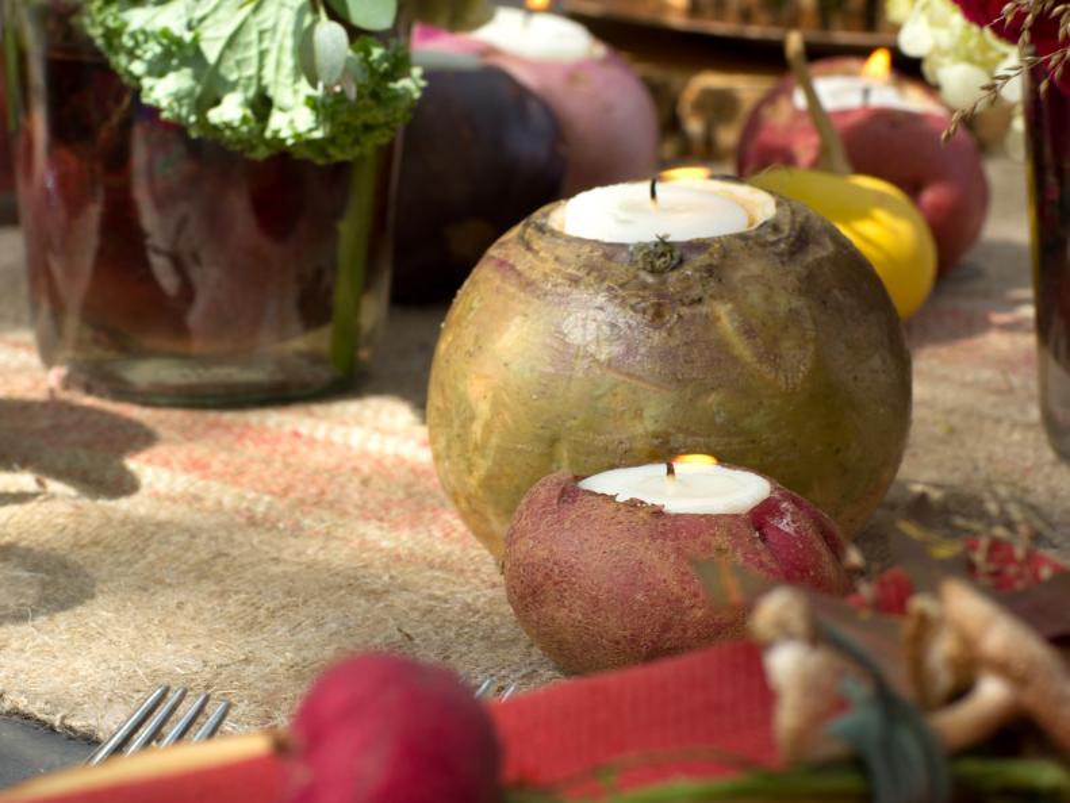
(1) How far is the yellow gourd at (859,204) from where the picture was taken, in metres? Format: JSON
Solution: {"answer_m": 0.608}
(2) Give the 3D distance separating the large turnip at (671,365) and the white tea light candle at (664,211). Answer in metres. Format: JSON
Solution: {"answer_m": 0.034}
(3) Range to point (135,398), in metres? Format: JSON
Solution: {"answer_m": 0.574}
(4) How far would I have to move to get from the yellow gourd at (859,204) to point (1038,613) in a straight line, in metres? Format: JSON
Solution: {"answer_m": 0.287}
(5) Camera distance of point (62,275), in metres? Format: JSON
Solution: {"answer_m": 0.565}
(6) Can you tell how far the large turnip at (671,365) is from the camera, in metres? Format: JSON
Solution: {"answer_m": 0.441}
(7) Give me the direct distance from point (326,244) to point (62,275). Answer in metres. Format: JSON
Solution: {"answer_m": 0.061}
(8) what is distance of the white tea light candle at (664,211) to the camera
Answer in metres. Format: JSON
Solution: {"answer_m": 0.459}
